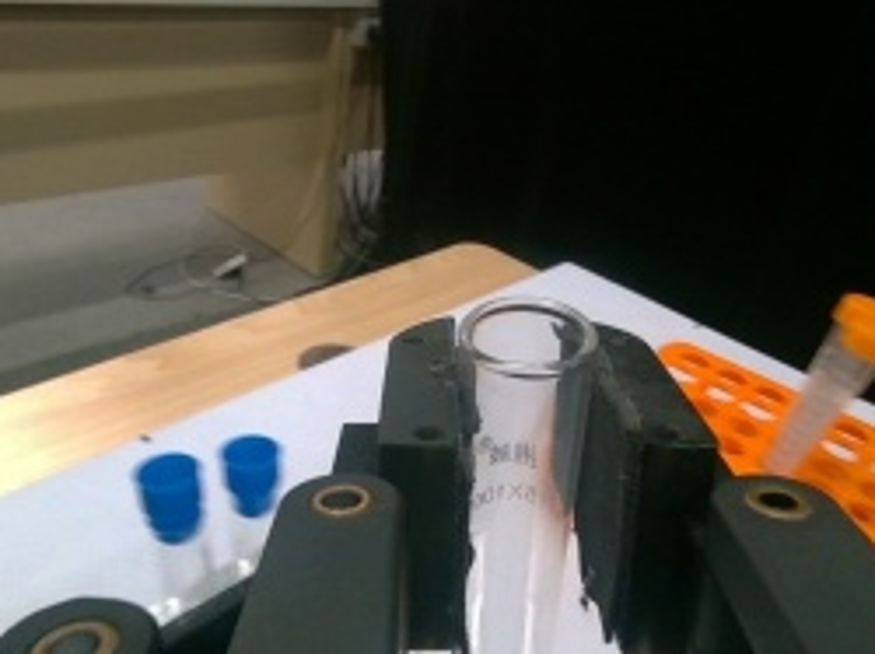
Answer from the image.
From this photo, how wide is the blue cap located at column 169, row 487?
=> I'd put it at 0.5 inches.
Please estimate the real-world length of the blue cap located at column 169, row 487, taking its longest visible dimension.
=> around 0.9 inches
